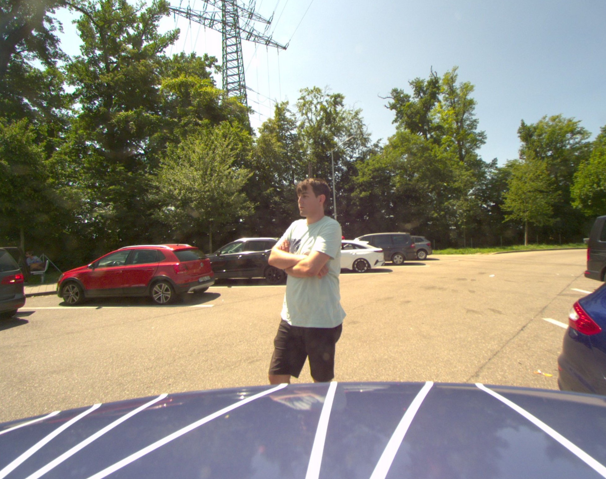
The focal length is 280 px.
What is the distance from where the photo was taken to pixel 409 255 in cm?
1402

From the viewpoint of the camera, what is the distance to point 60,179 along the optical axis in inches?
552

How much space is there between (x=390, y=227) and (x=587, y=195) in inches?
702

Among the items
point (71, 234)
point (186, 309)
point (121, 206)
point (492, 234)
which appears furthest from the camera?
point (492, 234)

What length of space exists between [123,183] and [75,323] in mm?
18461

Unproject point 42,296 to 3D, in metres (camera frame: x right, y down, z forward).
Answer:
(-7.88, 1.75, 9.70)

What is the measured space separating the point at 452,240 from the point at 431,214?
9163mm

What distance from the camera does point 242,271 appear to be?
9853 mm

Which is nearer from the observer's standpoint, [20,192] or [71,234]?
[20,192]

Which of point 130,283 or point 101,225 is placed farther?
point 101,225

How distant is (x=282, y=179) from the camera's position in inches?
1082

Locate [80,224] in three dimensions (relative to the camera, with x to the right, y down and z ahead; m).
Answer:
(-14.80, -1.04, 21.13)

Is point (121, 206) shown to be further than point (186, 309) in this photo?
Yes

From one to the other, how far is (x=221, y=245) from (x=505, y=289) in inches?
781

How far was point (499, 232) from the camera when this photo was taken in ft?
104

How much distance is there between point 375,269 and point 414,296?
424 centimetres

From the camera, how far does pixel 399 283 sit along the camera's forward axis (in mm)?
9359

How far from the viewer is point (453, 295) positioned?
7.26 metres

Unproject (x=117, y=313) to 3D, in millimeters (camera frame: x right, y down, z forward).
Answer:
(-4370, 1780, 7399)

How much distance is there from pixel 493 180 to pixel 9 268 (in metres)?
40.5

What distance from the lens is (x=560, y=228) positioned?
32.5m

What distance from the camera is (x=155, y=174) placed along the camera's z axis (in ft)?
68.7

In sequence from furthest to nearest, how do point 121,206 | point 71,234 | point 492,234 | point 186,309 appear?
1. point 492,234
2. point 71,234
3. point 121,206
4. point 186,309
